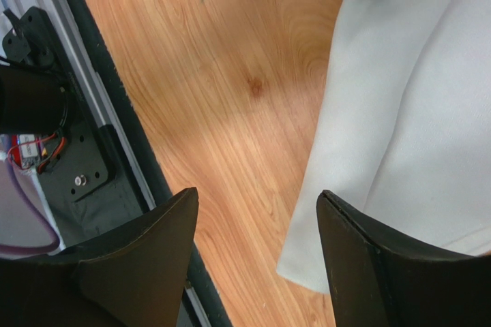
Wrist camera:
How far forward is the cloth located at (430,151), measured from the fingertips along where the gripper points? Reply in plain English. That'd be 1.7 inches.
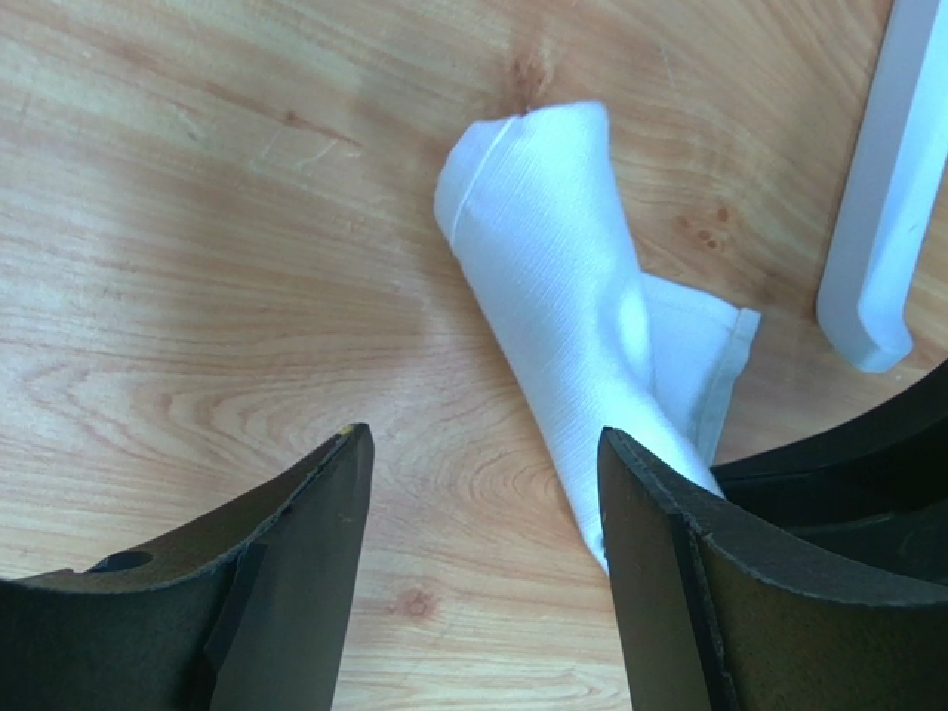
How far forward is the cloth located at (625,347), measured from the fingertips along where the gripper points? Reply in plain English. That'd be 1.7 inches.
